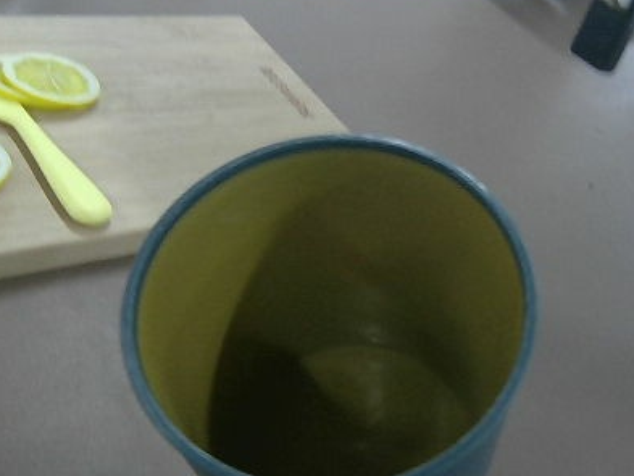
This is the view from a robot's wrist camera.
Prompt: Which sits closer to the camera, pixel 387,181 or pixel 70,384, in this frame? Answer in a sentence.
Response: Out of pixel 387,181 and pixel 70,384, closest to the camera is pixel 387,181.

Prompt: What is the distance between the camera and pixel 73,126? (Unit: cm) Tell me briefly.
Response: Along the camera's viewing axis, pixel 73,126 is 48.4 cm out.

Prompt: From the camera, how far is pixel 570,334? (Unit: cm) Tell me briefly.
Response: Along the camera's viewing axis, pixel 570,334 is 46.8 cm out.

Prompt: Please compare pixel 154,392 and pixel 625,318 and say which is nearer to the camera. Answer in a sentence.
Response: In this photo, of pixel 154,392 and pixel 625,318, the one closer to the camera is pixel 154,392.

